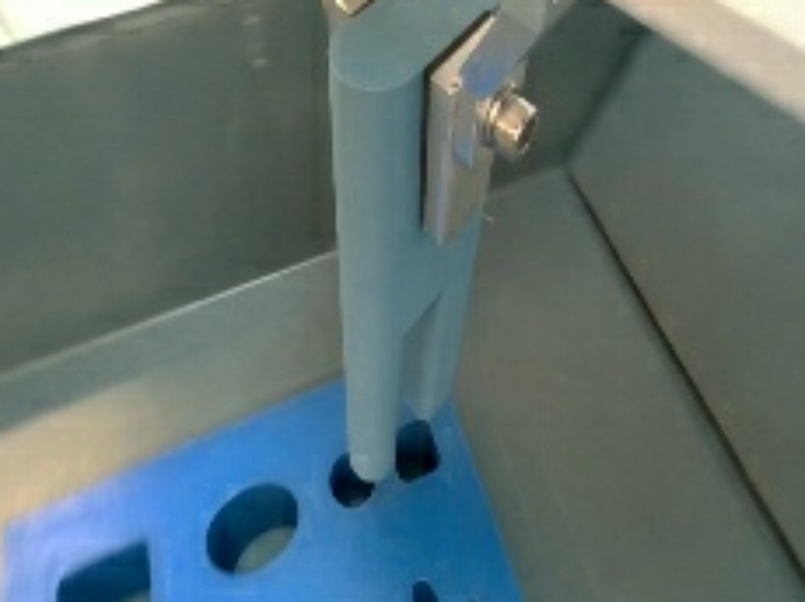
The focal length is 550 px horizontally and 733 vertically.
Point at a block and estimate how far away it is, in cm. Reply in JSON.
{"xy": [187, 589], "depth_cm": 24.8}
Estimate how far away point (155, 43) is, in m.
0.305
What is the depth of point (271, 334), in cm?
37.0
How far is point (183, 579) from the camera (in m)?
0.251
